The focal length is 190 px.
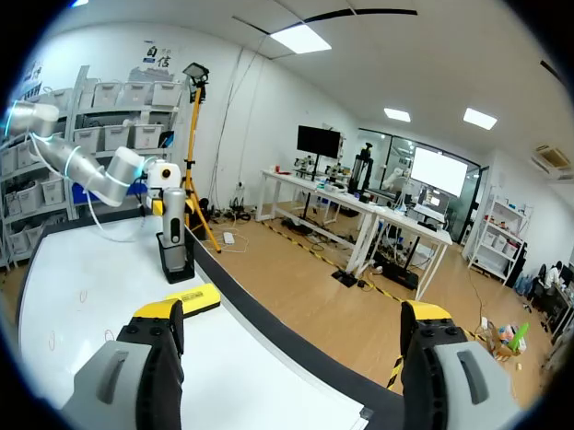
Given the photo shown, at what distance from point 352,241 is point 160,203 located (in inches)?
104.85

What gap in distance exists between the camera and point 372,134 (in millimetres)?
5146

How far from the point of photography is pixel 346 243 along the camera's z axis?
2.187 meters

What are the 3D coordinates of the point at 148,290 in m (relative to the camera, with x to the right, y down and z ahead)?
(-0.302, 0.161, 0.321)

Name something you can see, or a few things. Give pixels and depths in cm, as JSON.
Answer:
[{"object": "probe", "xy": [174, 211], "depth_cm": 34.1}]

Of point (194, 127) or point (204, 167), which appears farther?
point (204, 167)

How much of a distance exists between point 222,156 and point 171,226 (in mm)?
2565

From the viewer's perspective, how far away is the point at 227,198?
2.938 m

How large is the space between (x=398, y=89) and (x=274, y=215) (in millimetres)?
3129

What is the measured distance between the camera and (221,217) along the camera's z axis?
8.782ft

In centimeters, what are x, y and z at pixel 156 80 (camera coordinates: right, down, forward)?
(-153.6, -157.7, 146.2)

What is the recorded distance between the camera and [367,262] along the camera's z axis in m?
1.995

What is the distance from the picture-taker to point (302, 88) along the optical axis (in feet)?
10.682

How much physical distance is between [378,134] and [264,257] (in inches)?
201.87

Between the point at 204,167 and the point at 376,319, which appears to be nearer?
the point at 376,319

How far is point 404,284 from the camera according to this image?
178.5 cm

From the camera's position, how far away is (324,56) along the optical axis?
7.110 feet

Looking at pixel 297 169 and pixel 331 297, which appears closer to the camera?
pixel 331 297
